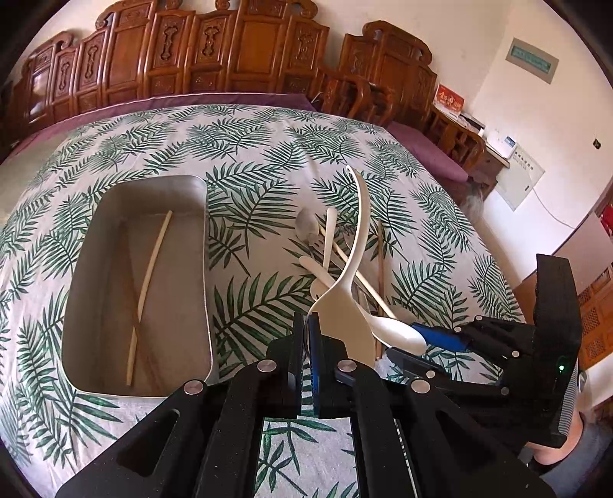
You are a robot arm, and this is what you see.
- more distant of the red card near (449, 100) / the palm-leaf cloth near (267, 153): The red card
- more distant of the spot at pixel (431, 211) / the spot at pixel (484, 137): The spot at pixel (484, 137)
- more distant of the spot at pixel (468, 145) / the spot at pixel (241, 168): The spot at pixel (468, 145)
